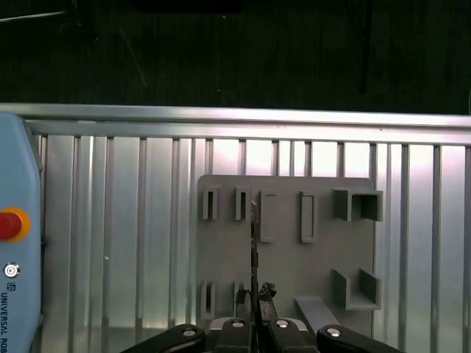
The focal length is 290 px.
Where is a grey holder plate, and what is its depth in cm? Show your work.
Location: (316, 242)
Opposite edges: (198, 252), (373, 256)
Apparent size = √((373 − 198)² + (256 − 252)²) = 175 px
Real size ≈ 20.7 cm
Distance from the camera = focal length × real size ÷ apparent size = 290 × 20.7 ÷ 175 = 34.3 cm
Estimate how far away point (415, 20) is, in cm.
117.0
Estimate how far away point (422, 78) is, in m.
1.164
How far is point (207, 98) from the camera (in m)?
1.141
